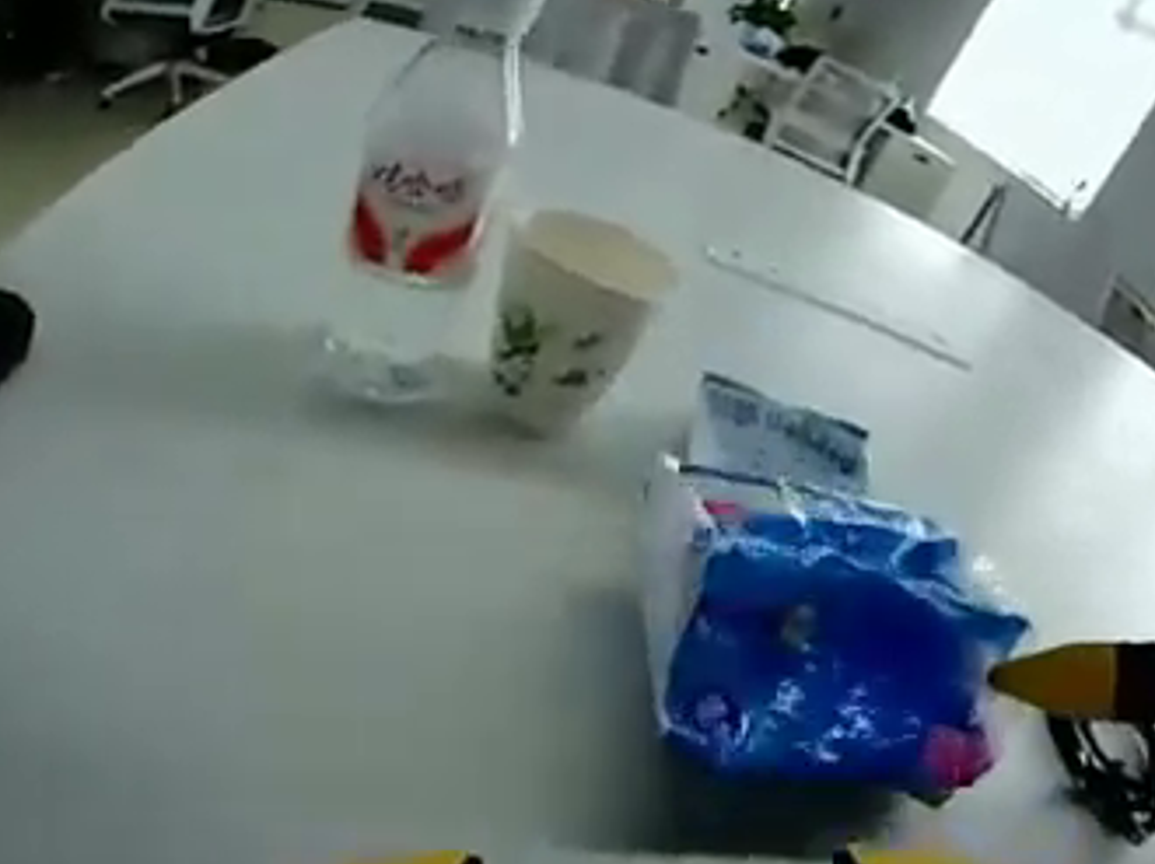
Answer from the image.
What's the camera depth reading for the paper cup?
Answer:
Approx. 26.8 cm
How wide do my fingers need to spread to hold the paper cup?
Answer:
Approx. 5.7 cm
